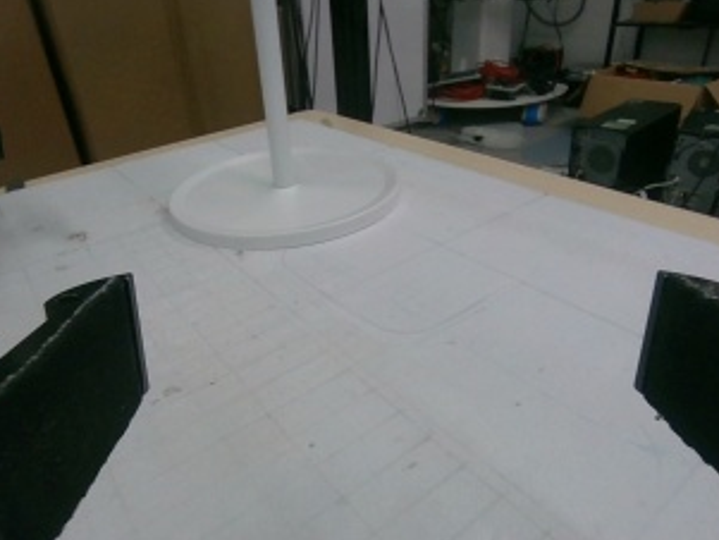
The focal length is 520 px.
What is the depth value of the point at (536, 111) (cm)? The camera is 288 cm from the point at (536, 111).
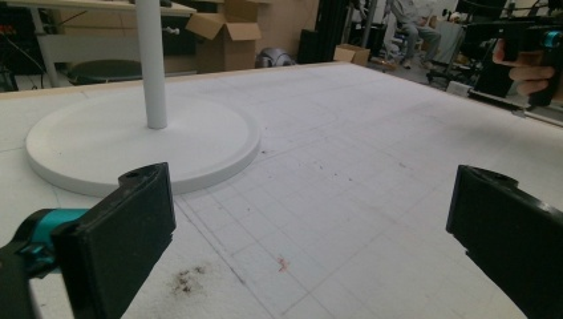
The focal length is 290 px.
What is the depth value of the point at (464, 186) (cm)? The camera is 9 cm from the point at (464, 186).
